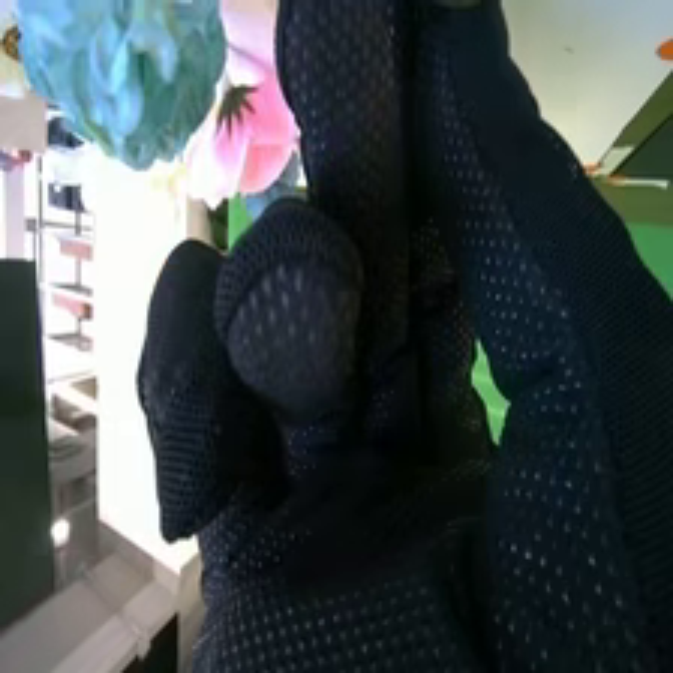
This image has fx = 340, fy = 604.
- Pixel (x=103, y=268) is how far from the camera?
- ~3.04 m
- Pixel (x=37, y=401) is how far from the camera?
- ~0.61 m
- Pixel (x=100, y=557) is how far from the camera?
- ~3.24 m
